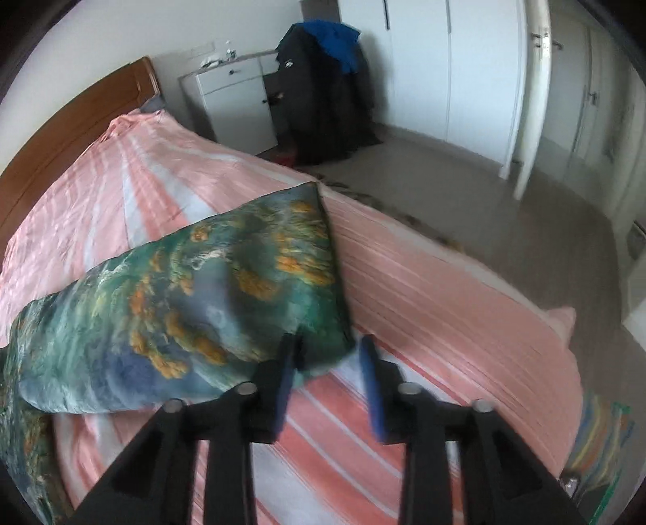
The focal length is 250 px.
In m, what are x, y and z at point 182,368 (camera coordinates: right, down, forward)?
(-0.082, 0.053, 0.117)

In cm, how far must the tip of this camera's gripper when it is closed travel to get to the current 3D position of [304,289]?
3.3

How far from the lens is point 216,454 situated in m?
0.046

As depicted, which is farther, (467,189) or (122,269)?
(467,189)

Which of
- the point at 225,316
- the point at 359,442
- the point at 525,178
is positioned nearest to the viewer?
the point at 359,442

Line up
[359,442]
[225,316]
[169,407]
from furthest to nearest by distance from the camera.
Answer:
[225,316] → [359,442] → [169,407]

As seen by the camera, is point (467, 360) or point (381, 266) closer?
point (467, 360)

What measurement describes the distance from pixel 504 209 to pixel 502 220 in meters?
0.102

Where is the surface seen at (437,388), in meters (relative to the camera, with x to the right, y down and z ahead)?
(0.058, 0.060, 0.114)

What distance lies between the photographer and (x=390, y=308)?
5.73 inches

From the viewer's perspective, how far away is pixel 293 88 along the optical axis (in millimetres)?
1000

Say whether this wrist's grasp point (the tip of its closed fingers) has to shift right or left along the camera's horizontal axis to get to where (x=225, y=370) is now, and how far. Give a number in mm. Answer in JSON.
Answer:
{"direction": "left", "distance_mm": 55}

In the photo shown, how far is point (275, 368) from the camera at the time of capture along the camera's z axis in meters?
0.087

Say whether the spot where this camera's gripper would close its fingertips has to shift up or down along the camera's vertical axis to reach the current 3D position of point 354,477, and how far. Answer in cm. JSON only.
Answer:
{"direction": "down", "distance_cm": 6.3}

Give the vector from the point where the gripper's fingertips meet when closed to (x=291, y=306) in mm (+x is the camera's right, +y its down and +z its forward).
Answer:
(-20, -20, 3)

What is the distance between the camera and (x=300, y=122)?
3.719ft

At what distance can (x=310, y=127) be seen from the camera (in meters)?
1.130

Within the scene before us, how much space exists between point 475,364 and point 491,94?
131.3 cm

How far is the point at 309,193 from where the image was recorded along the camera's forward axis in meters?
0.187

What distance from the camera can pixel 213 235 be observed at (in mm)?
172

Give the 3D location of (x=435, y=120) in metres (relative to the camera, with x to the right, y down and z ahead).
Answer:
(0.581, -0.830, 1.067)

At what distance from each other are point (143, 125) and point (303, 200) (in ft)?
4.811

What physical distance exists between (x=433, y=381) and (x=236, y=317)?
11.3 cm

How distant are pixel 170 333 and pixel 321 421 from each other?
102mm

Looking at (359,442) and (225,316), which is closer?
(359,442)

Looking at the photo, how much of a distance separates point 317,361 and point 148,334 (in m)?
0.111

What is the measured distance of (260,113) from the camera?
1289 mm
